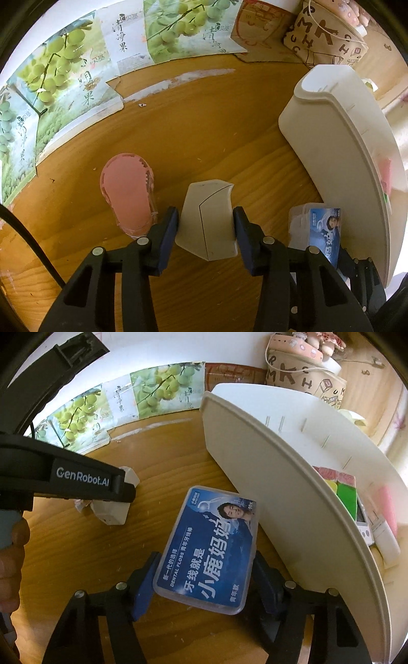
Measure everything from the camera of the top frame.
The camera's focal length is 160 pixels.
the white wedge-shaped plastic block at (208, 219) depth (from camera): 4.1 inches.
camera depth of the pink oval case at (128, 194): 4.4 inches.
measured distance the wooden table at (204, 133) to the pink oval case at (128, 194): 3.5 inches.
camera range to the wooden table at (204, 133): 6.0 inches.
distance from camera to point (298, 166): 6.1 inches.
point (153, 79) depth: 6.5 inches.
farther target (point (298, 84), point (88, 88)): Point (88, 88).
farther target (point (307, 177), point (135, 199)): Point (307, 177).
